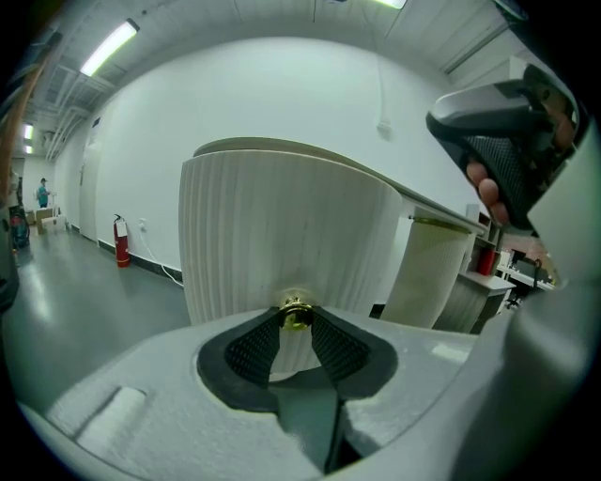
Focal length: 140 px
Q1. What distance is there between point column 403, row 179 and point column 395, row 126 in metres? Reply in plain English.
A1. Somewhere around 0.383 m.

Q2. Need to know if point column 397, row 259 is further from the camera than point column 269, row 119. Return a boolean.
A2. true

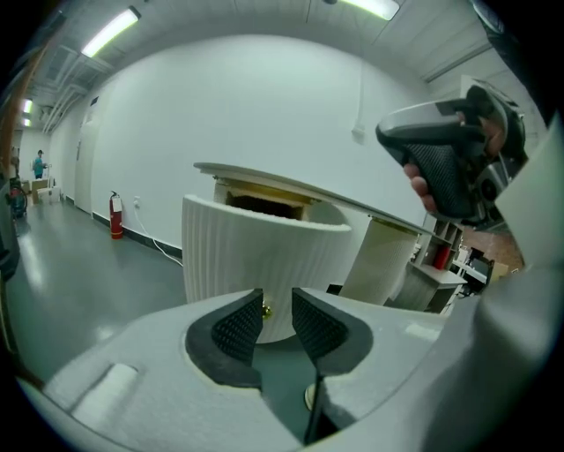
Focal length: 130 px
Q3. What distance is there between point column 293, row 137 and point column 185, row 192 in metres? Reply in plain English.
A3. Somewhere around 0.886 m.

